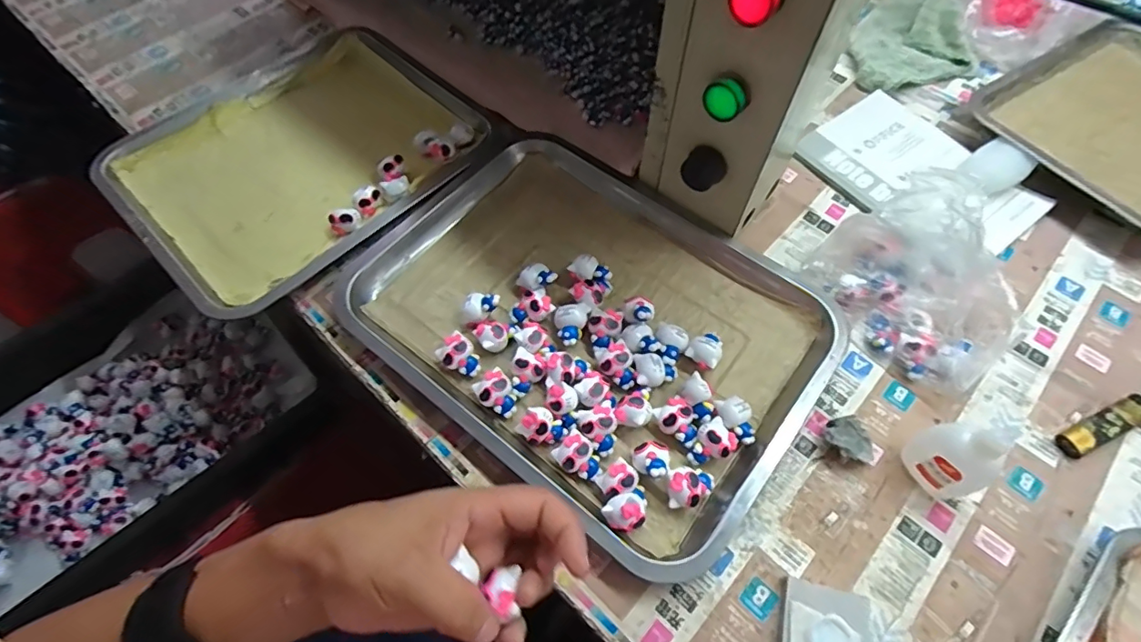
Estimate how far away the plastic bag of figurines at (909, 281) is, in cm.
40.6
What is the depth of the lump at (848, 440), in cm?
38.3
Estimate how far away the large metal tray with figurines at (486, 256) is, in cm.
43.0
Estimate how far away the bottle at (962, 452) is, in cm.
34.3
